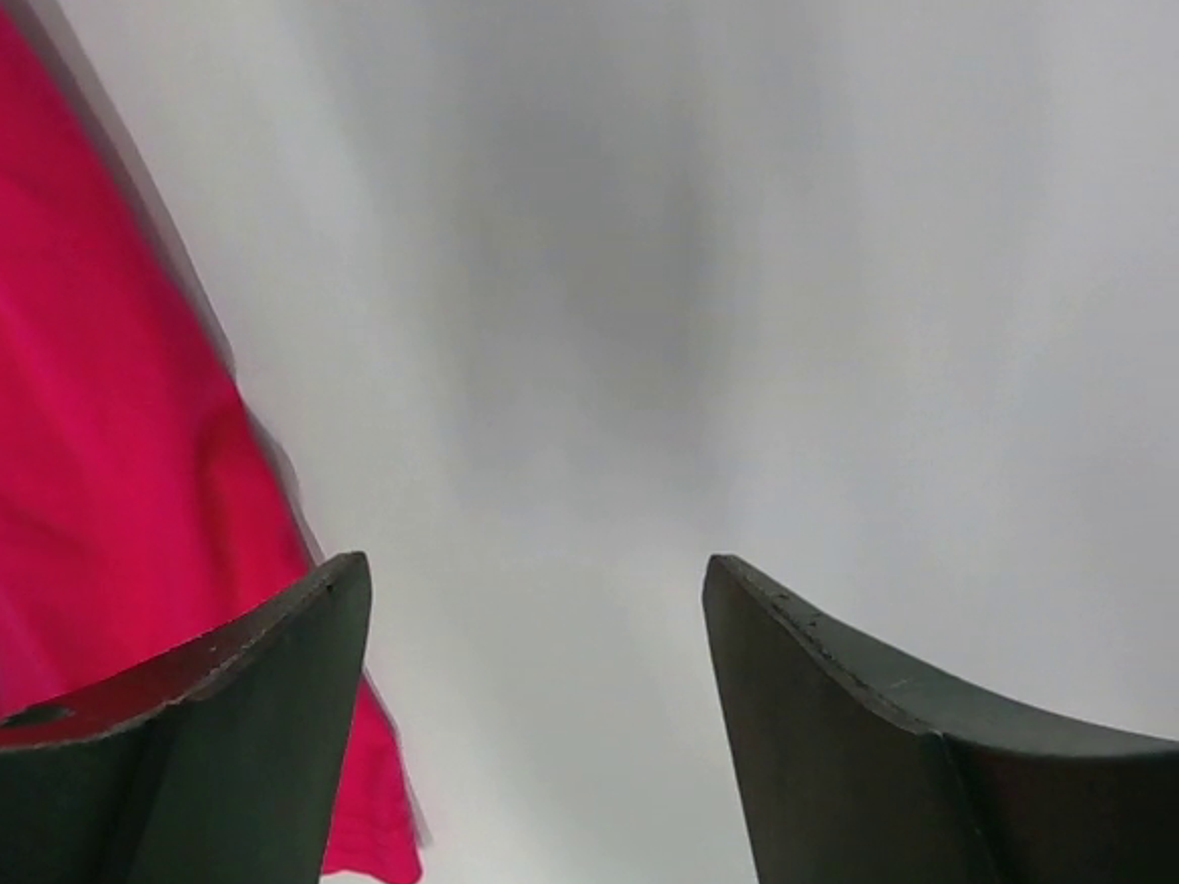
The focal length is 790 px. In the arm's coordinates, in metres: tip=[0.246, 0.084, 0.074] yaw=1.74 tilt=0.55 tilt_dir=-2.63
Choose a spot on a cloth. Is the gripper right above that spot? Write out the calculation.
Cloth: at (85, 505)
Where the gripper would land: (584, 464)
Offset right in the image ≈ -0.134 m
Offset up in the image ≈ -0.013 m
Image right, in the arm's axes = (cos(yaw), sin(yaw)) = (cos(1.74), sin(1.74)) = (-0.168, 0.986)
Image up, in the arm's axes = (-sin(yaw), cos(yaw)) = (-0.986, -0.168)
Move = offset right × image right + offset up × image up = -0.134 × (-0.168, 0.986) + (-0.013) × (-0.986, -0.168) = (0.035, -0.130) m
New position = tip + move = (0.246, 0.084) + (0.035, -0.130) = (0.281, -0.046) m
Distance to move = √(0.035² + (-0.130)²) = 0.135 m
Lined up (within 0.02 m)? 0.135 ≥ 0.02, so no
